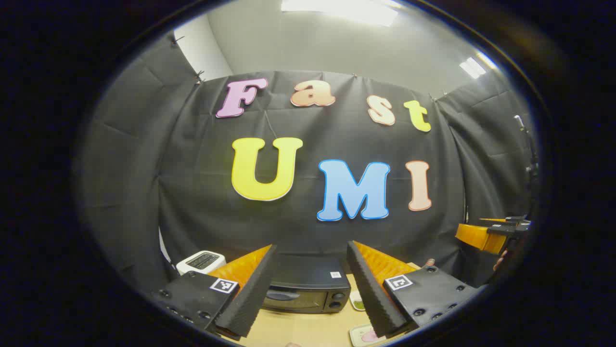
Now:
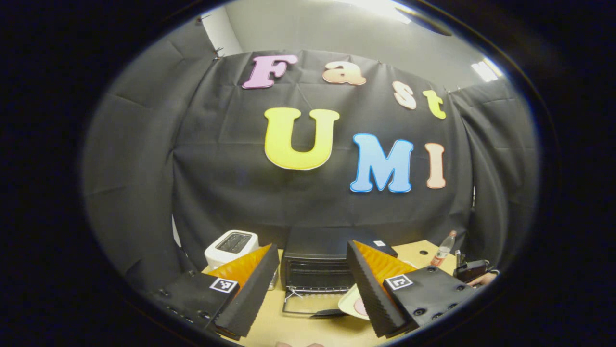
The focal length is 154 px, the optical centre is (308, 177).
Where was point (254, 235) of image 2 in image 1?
[221, 256]
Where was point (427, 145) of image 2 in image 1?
[408, 164]
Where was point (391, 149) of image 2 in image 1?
[363, 173]
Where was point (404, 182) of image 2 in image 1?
[379, 208]
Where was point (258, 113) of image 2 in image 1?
[228, 143]
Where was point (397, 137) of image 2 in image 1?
[370, 160]
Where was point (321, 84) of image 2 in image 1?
[288, 108]
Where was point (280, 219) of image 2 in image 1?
[250, 244]
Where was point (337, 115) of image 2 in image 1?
[300, 143]
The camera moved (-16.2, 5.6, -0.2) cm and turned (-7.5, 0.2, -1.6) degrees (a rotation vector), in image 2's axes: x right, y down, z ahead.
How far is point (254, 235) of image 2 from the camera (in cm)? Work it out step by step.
Same point in image 1: (221, 256)
Lens distortion: too large to triangulate
Depth by eye ~ 50.9 cm
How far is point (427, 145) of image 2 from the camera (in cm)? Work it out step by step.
Same point in image 1: (408, 164)
Lens distortion: too large to triangulate
Depth by eye ~ 68.6 cm
